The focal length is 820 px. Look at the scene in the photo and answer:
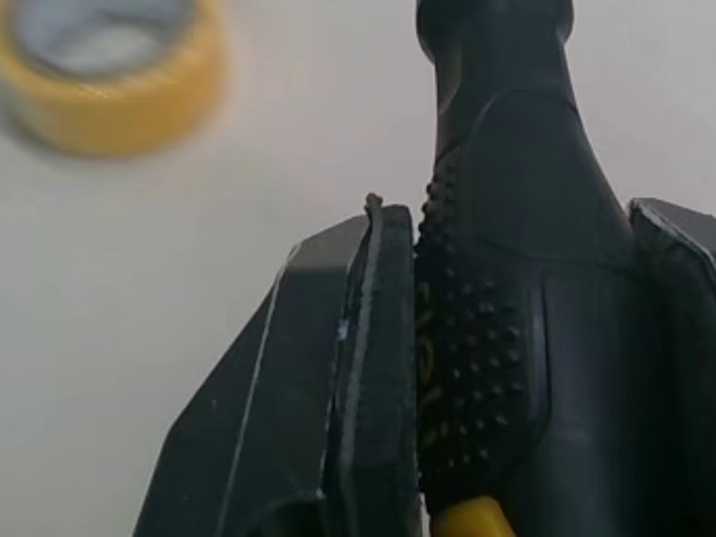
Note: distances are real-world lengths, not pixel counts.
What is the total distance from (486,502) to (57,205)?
120 mm

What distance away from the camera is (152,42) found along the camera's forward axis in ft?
0.576

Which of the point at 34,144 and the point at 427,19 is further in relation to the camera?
the point at 34,144

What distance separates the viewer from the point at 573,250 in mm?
77

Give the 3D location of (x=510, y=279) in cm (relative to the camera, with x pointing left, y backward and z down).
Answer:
(-1.4, -7.6, 0.1)

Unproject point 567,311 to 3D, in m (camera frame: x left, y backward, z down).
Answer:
(-0.019, -0.073, 0.004)

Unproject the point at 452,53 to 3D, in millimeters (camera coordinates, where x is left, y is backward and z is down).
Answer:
(-12, -101, -27)

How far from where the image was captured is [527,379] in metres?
0.071

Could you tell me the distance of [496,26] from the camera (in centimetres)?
9.9

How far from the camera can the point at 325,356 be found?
66 mm

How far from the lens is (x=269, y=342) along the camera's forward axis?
0.069 metres

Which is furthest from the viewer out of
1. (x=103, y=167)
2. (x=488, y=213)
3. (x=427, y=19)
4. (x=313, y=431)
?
(x=103, y=167)

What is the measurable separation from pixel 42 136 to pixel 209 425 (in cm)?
12.5

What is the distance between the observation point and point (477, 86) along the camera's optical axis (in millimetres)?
95

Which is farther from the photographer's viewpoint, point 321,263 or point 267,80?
point 267,80

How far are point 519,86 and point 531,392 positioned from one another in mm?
39

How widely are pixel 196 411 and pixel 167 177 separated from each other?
108 millimetres

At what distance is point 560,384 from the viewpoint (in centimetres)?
7.0

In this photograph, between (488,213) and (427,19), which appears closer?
(488,213)

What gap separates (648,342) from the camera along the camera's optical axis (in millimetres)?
74

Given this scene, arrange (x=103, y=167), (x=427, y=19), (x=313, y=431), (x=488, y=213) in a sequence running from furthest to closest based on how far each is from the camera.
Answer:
(x=103, y=167), (x=427, y=19), (x=488, y=213), (x=313, y=431)
